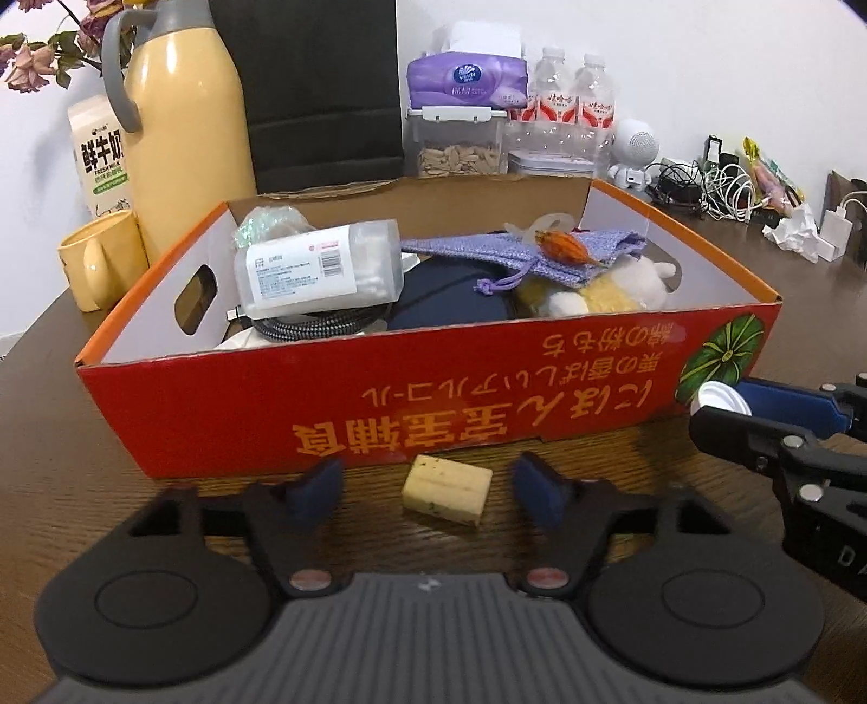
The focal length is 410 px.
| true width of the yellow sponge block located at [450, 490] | 0.031 metres |
